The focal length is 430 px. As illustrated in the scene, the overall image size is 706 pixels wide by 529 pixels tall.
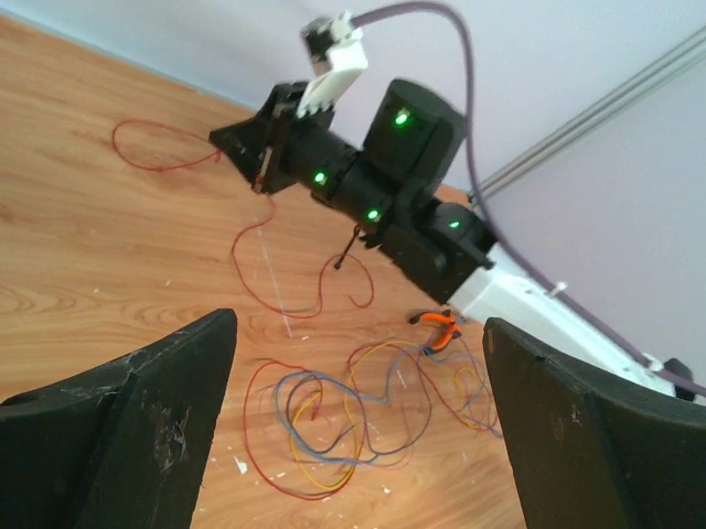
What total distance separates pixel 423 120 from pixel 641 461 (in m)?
0.279

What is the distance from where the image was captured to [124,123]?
481mm

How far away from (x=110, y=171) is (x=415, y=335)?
0.445 meters

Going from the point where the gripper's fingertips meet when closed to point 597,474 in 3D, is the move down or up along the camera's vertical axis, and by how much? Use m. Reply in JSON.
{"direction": "down", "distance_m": 0.019}

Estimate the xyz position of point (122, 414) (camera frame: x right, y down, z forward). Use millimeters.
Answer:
(-44, 28, 80)

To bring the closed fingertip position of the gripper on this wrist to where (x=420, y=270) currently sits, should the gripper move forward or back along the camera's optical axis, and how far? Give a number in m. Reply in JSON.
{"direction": "forward", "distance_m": 0.192}

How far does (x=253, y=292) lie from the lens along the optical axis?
492 millimetres

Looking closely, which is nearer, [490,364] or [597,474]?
[597,474]

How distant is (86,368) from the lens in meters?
0.351

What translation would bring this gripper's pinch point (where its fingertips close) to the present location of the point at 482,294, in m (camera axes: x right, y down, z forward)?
(0.098, 0.002, 0.192)

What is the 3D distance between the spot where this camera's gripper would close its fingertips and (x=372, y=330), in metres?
0.446

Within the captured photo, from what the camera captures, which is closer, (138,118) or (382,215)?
(382,215)

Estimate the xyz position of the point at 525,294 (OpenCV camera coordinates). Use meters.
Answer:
(0.130, 0.021, 0.338)

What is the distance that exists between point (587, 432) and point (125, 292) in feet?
1.352

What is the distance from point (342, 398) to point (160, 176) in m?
0.327

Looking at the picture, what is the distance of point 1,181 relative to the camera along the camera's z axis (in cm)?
37.3

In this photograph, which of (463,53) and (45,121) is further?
(463,53)

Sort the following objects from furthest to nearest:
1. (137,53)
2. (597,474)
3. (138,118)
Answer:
(137,53)
(138,118)
(597,474)

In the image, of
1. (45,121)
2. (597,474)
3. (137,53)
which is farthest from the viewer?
(137,53)

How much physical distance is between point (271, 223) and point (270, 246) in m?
0.036

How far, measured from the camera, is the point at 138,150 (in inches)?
18.81

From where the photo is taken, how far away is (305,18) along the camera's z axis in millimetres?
550

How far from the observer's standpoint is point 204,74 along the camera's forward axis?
1.928 ft

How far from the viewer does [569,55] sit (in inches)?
28.37

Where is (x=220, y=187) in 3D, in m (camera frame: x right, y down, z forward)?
(-0.172, -0.100, 0.531)

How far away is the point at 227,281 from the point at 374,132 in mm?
245

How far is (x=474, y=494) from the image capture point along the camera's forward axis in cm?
57.4
